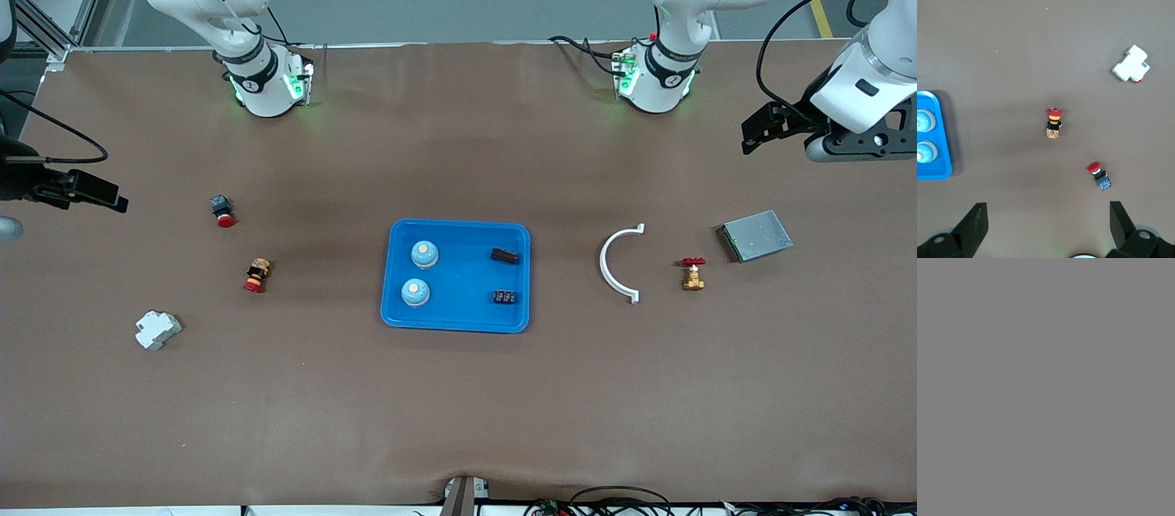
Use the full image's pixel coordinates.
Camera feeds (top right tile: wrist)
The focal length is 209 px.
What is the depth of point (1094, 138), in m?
0.589
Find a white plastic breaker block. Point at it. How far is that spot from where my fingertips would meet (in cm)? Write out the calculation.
Where the fingertips would meet: pixel (1048, 205), depth ≈ 16.4 cm
White plastic breaker block: pixel (1132, 64), depth ≈ 50.2 cm
Forward = object depth - fingertip depth = 50.2 - 16.4 = 33.8 cm
Right of the fingertips ≈ 18.1 cm
Down from the fingertips ≈ -21.9 cm
Straight-line distance = √(forward² + right² + down²) = √(33.8² + 18.1² + (-21.9)²) = 44.2 cm
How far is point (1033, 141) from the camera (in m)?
0.602
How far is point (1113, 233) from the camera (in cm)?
13.5
